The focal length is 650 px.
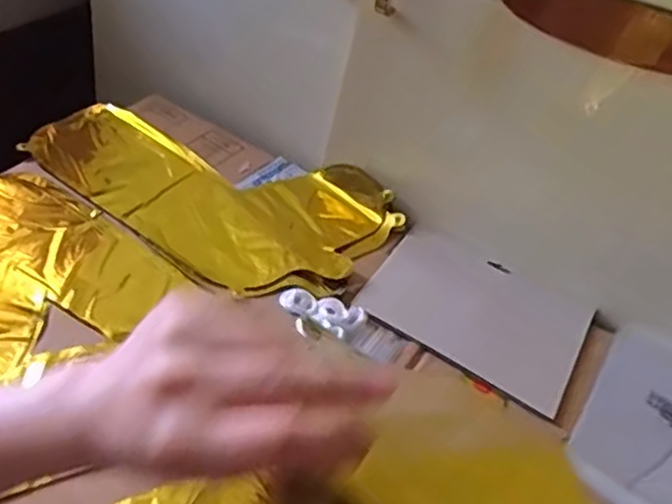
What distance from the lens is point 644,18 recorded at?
0.555 metres

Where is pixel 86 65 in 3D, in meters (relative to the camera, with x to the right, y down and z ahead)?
(-0.423, -0.318, 1.040)

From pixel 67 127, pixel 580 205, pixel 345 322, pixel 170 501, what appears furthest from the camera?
pixel 67 127

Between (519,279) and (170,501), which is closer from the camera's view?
(170,501)

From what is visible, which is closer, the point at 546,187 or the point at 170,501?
the point at 170,501

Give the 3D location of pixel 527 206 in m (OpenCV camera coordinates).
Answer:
(0.193, -0.049, 0.723)

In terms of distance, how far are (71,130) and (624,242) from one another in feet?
2.072

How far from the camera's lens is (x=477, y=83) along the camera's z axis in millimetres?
686

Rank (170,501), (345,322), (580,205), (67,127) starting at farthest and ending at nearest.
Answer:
1. (67,127)
2. (580,205)
3. (345,322)
4. (170,501)

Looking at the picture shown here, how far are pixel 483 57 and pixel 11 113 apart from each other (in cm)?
77.4

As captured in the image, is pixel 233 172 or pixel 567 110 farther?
pixel 233 172

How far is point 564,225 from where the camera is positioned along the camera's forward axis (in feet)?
2.351

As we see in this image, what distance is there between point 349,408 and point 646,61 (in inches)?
17.92

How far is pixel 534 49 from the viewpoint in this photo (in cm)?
65.0

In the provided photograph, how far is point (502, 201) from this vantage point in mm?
736

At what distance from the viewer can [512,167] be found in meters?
0.719

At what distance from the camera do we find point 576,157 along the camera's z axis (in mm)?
689

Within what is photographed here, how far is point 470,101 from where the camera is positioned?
704 millimetres

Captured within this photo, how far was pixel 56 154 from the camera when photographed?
0.745m

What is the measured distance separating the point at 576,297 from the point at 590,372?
9.5cm

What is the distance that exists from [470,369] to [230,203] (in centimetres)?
29.9

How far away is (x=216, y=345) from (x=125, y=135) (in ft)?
1.998

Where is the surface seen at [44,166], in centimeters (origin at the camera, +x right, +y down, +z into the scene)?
(-34.3, -10.0, 72.0)
